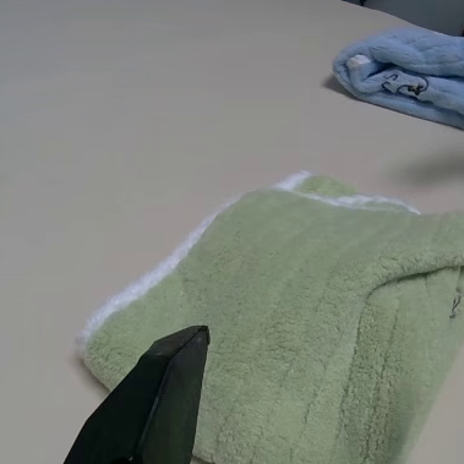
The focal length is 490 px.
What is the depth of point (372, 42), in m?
0.45
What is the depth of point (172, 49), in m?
0.48
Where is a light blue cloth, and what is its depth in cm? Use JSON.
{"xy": [420, 72], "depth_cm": 44.8}
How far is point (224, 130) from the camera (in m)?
0.36
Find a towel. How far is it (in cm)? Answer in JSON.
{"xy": [337, 296], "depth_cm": 18.7}
